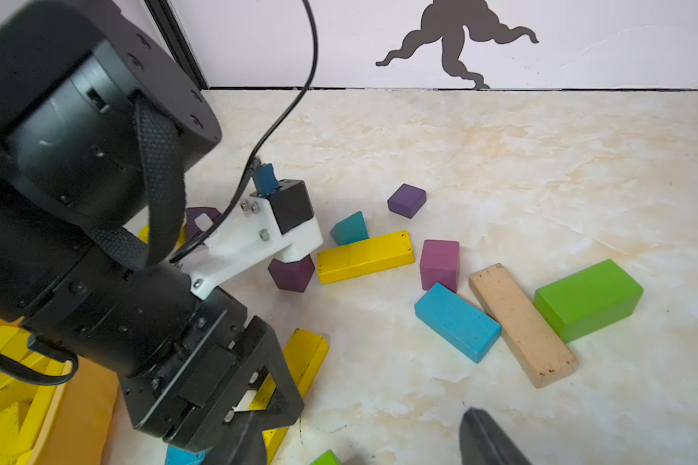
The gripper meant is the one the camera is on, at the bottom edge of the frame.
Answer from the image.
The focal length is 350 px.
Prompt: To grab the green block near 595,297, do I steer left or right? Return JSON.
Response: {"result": "right"}

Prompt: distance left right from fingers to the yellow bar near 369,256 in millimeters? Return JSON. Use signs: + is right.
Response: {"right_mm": 5}

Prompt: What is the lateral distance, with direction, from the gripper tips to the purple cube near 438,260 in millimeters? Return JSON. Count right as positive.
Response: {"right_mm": 61}

